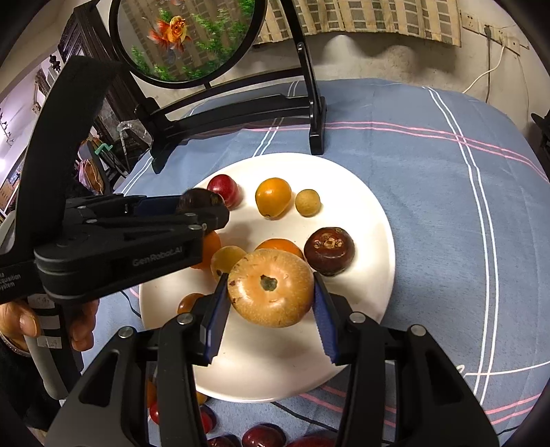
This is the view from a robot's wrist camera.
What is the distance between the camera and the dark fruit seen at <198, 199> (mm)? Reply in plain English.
The camera sees the dark fruit seen at <198, 199> at a depth of 161 mm.

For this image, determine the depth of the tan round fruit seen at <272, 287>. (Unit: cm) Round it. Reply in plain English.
The distance from the camera to the tan round fruit seen at <272, 287> is 10 cm.

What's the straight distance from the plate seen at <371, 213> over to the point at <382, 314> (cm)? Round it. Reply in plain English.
The distance of the plate seen at <371, 213> from the point at <382, 314> is about 8 cm.

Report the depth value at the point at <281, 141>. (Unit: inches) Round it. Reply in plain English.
The range from the camera to the point at <281, 141> is 12 in.

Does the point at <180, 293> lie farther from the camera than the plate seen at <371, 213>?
Yes

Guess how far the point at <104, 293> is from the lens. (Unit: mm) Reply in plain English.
The distance from the camera to the point at <104, 293> is 64 mm.

